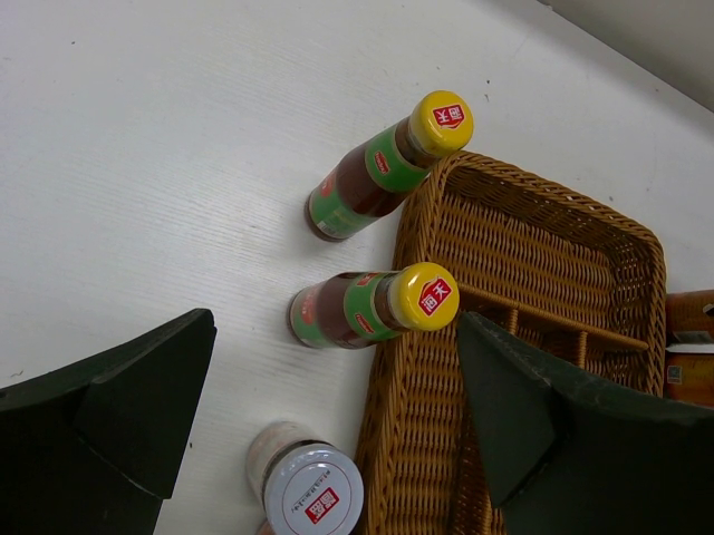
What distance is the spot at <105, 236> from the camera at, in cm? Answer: 33.2 centimeters
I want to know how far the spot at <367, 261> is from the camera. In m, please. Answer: 0.408 meters
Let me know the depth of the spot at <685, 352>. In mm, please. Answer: 472 millimeters
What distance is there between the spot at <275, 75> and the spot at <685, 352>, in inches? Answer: 20.3 inches
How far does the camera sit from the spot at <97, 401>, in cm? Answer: 8.5 centimeters
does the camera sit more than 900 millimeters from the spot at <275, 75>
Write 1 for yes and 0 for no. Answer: 0
